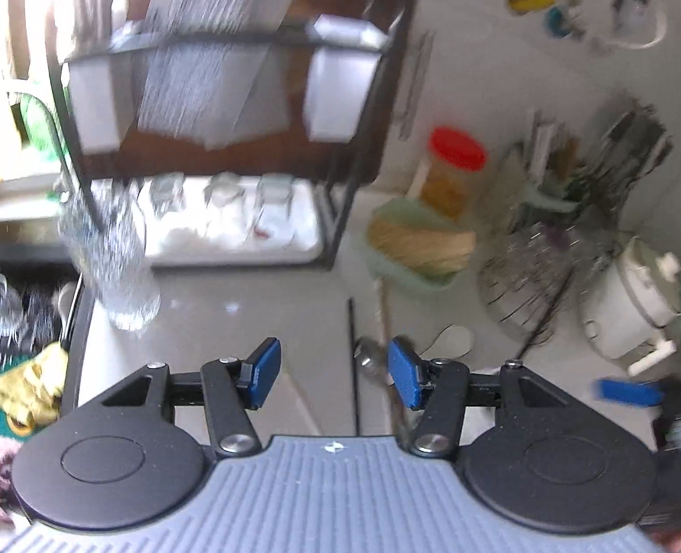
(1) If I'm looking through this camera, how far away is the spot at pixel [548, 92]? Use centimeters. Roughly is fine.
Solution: It's roughly 42 centimeters from the lens.
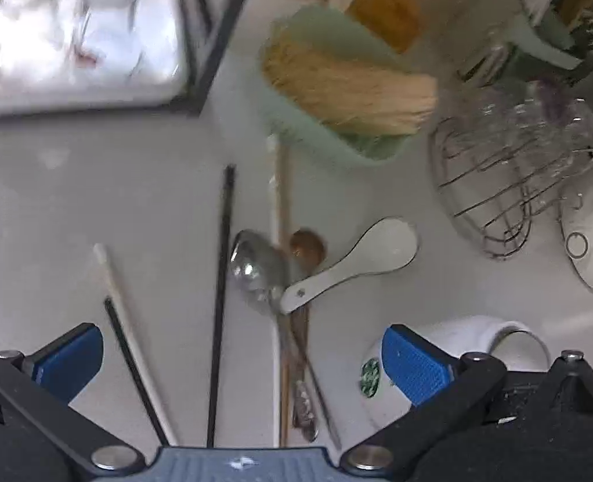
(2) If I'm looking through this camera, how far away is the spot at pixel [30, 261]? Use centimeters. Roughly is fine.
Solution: It's roughly 26 centimeters from the lens.
